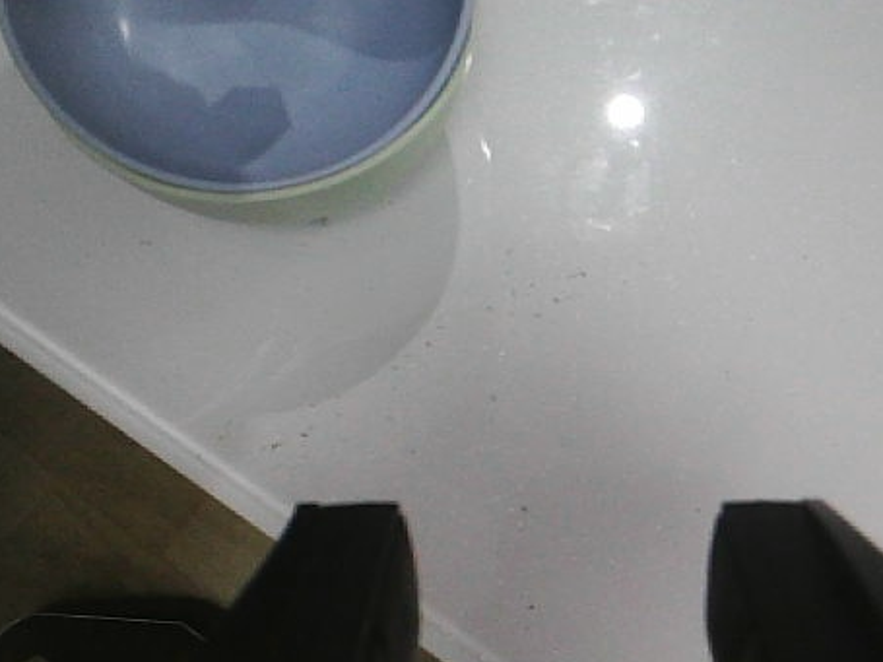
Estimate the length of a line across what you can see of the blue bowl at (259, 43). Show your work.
Physical span ≈ 12.9 cm
Edge pixels: (4, 36), (466, 36)
Span in pixels = 466 - 4 = 462 px
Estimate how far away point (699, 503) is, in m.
0.300
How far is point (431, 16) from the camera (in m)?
0.318
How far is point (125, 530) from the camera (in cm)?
101.2
